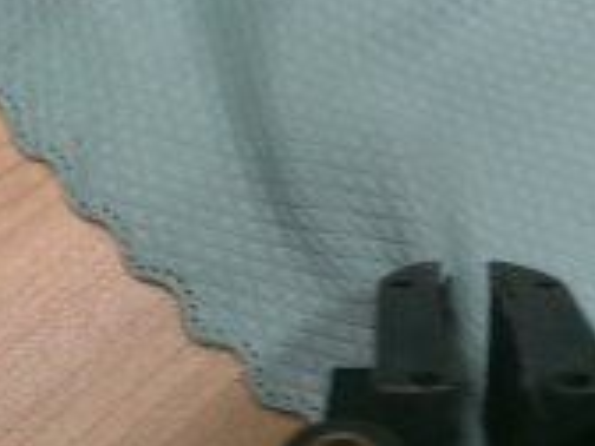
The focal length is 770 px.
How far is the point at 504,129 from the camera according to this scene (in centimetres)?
11.0

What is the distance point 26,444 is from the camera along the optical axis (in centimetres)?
11.0

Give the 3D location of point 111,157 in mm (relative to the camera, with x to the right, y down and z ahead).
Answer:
(-24, -9, 107)

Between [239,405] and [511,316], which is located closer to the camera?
[511,316]

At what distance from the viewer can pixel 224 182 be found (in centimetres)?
10.5

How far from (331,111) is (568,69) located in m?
0.038

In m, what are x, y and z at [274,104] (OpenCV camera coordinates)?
(-0.003, -0.016, 0.109)

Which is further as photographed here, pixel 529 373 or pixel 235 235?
pixel 235 235

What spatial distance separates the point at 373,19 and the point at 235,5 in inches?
0.81

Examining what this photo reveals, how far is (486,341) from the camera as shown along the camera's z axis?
3.58 inches

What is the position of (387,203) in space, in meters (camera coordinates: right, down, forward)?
(0.012, -0.003, 0.102)

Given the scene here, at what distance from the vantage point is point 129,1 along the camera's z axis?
0.391 feet

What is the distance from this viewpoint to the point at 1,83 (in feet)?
0.374

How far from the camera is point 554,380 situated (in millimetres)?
72

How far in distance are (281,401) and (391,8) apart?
0.062 meters

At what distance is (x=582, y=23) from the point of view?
0.119 metres

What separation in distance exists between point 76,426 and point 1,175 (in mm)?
41

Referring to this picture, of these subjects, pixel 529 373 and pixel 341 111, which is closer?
pixel 529 373

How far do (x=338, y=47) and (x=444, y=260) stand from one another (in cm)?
3.6

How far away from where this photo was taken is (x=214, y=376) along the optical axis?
10.5 centimetres
